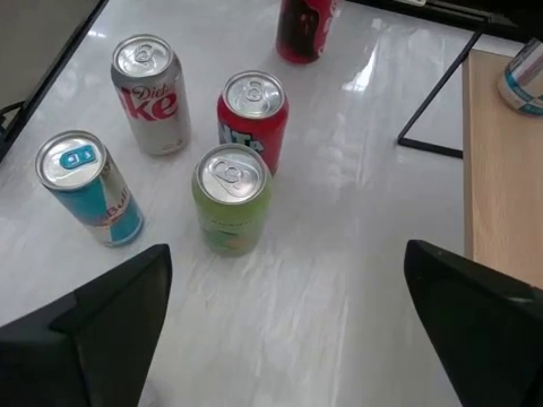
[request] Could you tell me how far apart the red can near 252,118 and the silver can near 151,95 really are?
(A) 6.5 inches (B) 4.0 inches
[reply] B
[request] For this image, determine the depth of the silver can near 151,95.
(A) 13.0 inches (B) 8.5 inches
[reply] A
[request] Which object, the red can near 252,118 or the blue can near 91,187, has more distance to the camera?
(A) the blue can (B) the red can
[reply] B
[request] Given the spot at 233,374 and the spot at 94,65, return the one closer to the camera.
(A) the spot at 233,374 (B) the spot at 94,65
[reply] A
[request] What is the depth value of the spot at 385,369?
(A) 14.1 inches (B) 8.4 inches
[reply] A
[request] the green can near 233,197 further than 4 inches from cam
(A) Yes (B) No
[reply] A
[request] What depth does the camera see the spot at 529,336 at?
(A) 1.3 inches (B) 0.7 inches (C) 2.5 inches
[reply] C
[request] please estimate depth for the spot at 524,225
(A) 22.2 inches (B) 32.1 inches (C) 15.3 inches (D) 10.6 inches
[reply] D
